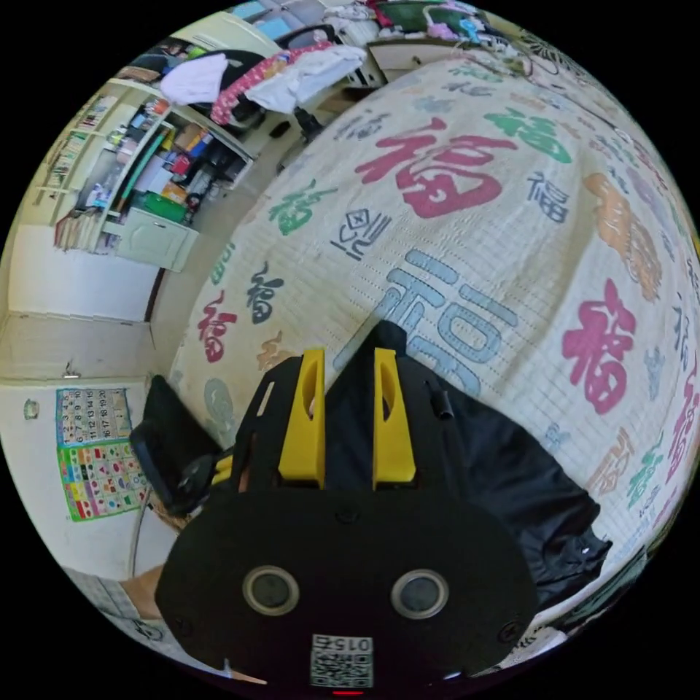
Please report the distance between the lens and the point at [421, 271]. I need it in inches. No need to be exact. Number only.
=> 8
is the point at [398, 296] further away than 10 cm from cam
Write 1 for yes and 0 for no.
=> 1
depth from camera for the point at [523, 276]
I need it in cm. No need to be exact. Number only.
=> 16
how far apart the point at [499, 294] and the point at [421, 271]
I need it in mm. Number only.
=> 87
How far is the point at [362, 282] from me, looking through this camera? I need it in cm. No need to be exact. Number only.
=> 23
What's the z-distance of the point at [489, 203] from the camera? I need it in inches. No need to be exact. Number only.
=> 7
